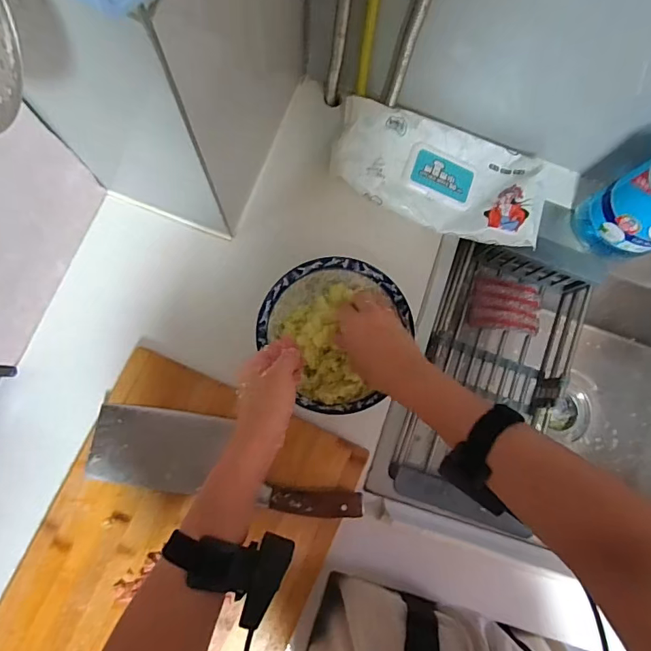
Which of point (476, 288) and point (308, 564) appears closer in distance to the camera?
point (308, 564)

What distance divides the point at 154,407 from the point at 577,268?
0.571m

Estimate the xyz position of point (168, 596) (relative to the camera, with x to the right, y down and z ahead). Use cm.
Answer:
(-11.0, 19.1, 32.0)

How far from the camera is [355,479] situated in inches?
21.53

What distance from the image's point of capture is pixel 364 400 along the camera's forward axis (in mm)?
524

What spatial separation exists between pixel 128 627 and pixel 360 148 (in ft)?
1.763

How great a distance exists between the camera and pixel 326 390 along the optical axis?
1.741ft

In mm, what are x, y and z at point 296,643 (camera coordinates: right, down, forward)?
(-33, 375, 531)

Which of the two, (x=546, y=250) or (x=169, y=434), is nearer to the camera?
(x=169, y=434)

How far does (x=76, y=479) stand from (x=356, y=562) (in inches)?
13.37

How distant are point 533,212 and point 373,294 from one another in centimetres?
22.8

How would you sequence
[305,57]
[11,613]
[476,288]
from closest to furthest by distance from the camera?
[11,613] → [305,57] → [476,288]

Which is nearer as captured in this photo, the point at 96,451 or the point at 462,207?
the point at 96,451

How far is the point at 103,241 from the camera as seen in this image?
57.9 cm

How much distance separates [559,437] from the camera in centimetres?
77.7

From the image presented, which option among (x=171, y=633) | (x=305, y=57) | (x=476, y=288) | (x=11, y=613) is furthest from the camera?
(x=476, y=288)

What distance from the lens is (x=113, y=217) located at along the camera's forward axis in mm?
582

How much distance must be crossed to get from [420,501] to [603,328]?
52.7 centimetres

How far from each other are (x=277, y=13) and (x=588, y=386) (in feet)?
2.486

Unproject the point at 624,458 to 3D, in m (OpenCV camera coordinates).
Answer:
(0.530, 0.236, 0.793)

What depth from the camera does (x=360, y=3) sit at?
0.484 metres

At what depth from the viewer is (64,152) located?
1.591 ft

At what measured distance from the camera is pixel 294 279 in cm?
53.9
